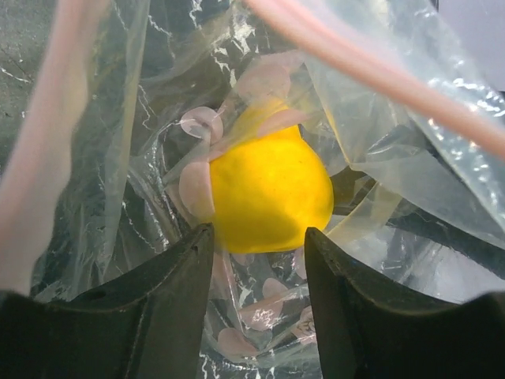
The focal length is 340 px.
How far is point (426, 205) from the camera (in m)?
0.15
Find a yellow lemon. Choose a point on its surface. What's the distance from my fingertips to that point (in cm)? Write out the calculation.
Where the fingertips would meet: pixel (257, 233), depth ~ 14.9 cm
Yellow lemon: pixel (270, 179), depth ~ 15.2 cm
Ahead = object depth - fingertip depth = 15.2 - 14.9 = 0.3 cm
Right of the fingertips ~ 0.6 cm
Down from the fingertips ~ -2.4 cm
Straight-line distance = sqrt(ahead**2 + right**2 + down**2) = sqrt(0.3**2 + 0.6**2 + (-2.4)**2) = 2.5 cm
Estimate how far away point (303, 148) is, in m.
0.17
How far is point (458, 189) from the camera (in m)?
0.14
